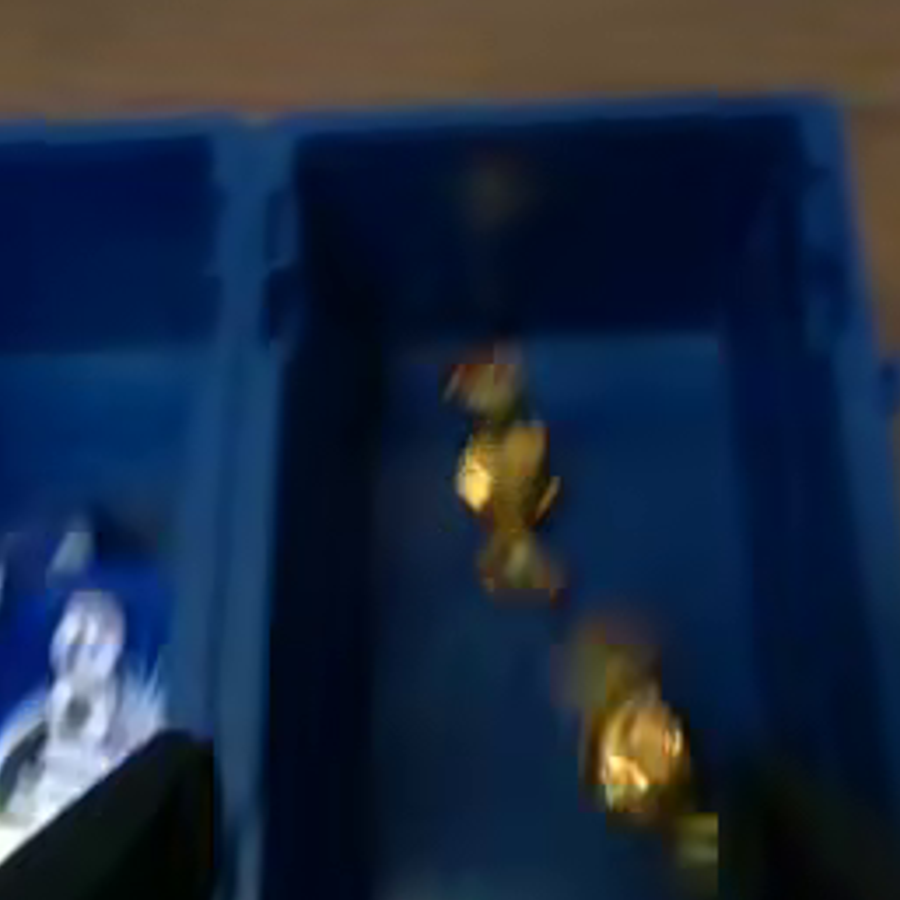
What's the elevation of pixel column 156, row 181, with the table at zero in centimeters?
6.8 cm
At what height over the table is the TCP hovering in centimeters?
14.1 cm
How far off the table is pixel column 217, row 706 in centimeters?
8.2 cm
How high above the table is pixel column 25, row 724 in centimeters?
5.0 cm
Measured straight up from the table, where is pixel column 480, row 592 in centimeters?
0.0 cm
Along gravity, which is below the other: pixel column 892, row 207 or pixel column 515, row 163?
Pixel column 892, row 207
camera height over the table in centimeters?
24.4 cm
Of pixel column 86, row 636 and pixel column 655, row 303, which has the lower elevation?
Pixel column 655, row 303
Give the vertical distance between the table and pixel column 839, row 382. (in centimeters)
8.2 cm
